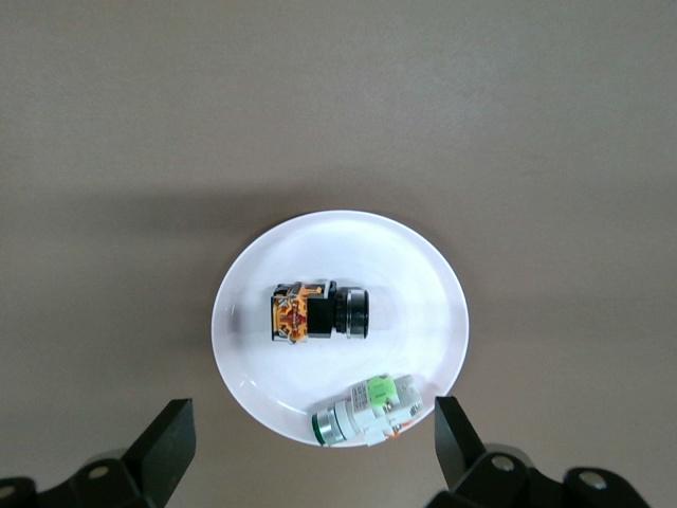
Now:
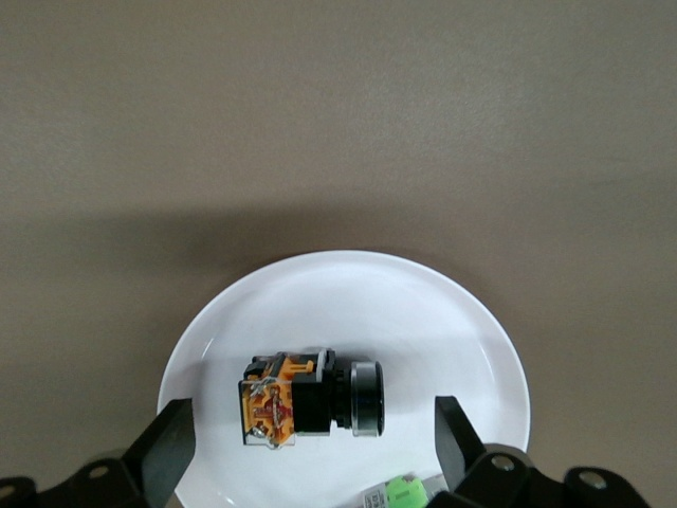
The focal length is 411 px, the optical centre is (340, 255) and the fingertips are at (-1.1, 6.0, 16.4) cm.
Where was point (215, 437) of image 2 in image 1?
[249, 340]
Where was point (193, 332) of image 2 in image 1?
[239, 264]
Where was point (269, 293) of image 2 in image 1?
[290, 239]
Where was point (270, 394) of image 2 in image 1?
[292, 306]
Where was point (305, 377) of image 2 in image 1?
[316, 296]
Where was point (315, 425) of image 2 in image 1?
[321, 329]
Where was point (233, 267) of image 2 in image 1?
[263, 221]
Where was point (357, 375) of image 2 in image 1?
[351, 297]
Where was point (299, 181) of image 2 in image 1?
[305, 160]
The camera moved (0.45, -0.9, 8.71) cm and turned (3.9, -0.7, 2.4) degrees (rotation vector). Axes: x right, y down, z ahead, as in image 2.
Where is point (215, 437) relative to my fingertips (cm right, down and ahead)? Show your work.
Same point in image 1: (249, 340)
Lens distortion: small
With the camera's turn undone = (249, 340) rotated by (-3.9, 0.7, -2.4) degrees = (257, 373)
Disparity in y = 373 − 437 = -64 px
Pixels from centre = 373 − 255 = 118 px
Depth = (focal length × move down − pixels from centre × move ahead) / disparity = (411 × (-0.9) − 118 × 8.71) / (-64) = (-369.9 − 1027.78) / (-64) = -1397.68 / (-64) = 21.8 cm
Right of the camera ≈ -6.8 cm
Down from the camera ≈ 9.8 cm
From the fingertips = (right, down, depth) − fingertips = (-6.8, 9.8, 21.8) − (-1.1, 6.0, 16.4) = (-5.7, 3.8, 5.4) cm
If I closed now, would that point be between the fingertips? no
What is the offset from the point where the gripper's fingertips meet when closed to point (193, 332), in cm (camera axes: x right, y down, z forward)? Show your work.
Same point in image 1: (239, 264)
Lens distortion: small
With the camera's turn undone = (239, 264) rotated by (-3.9, 0.7, -2.4) degrees = (245, 296)
Disparity in x = 245 − 193 = 52 px
Pixels from centre = 245 − 340 = -95 px
Depth = (focal length × move right − pixels from centre × move ahead) / disparity = (411 × 0.45 − (-95) × 8.71) / 52 = (184.95 − (-827.45)) / 52 = 1012.4 / 52 = 19.5 cm
Right of the camera = (x − centre x) × depth / focal length = (193 − 340) × 19.5 / 411 = -7.0 cm
Down from the camera = (y − centre y) × depth / focal length = (332 − 255) × 19.5 / 411 = 3.7 cm
From the fingertips = (right, down, depth) − fingertips = (-7.0, 3.7, 19.5) − (-1.1, 6.0, 16.4) = (-5.9, -2.3, 3.1) cm
If I closed now, would that point be between the fingertips? no
